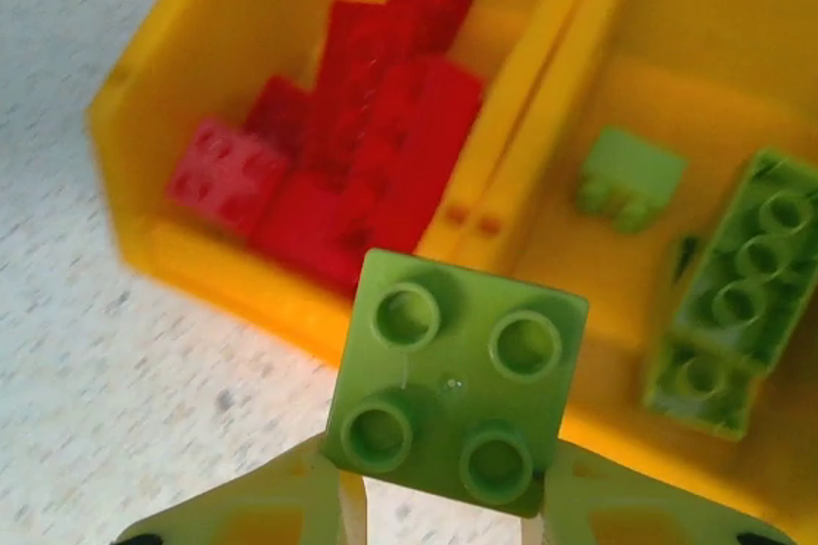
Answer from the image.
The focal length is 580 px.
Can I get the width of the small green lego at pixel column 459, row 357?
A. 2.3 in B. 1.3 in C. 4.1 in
B. 1.3 in
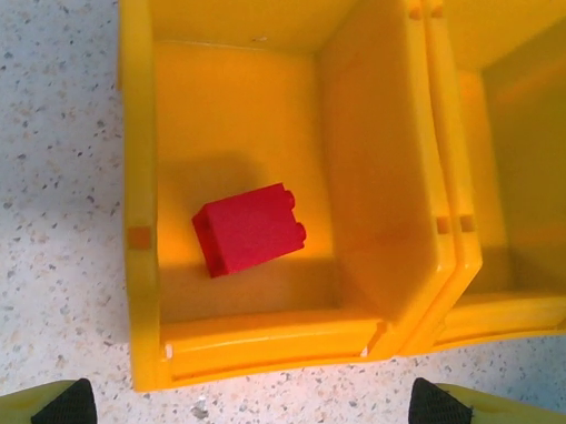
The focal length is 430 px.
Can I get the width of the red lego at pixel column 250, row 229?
1.2 in
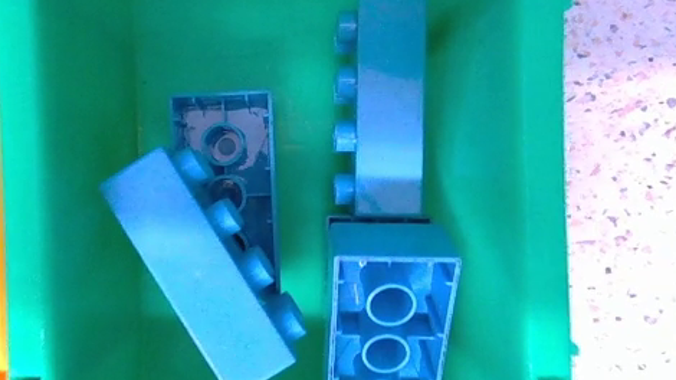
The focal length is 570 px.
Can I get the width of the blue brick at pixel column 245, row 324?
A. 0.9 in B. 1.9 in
A. 0.9 in
